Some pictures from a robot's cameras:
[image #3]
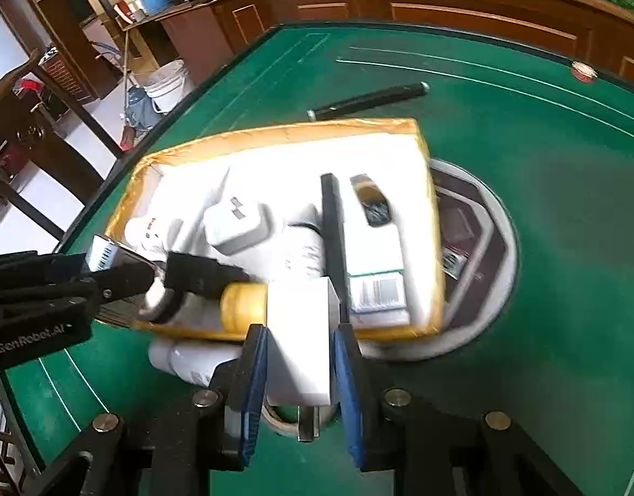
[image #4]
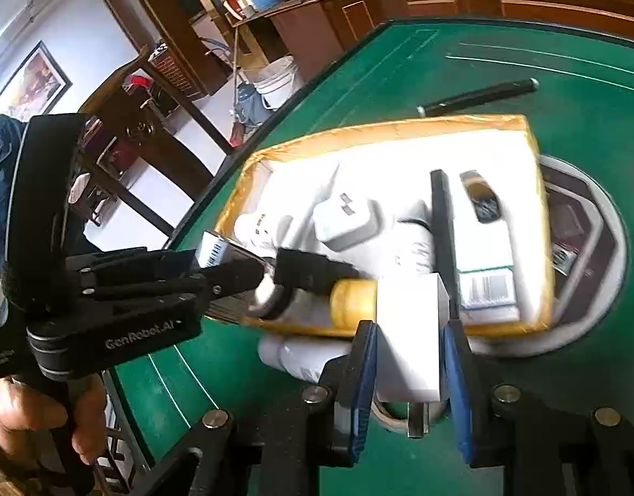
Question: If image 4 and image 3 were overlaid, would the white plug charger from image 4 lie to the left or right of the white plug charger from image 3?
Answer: Right.

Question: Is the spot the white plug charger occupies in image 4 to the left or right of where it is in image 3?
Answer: Right.

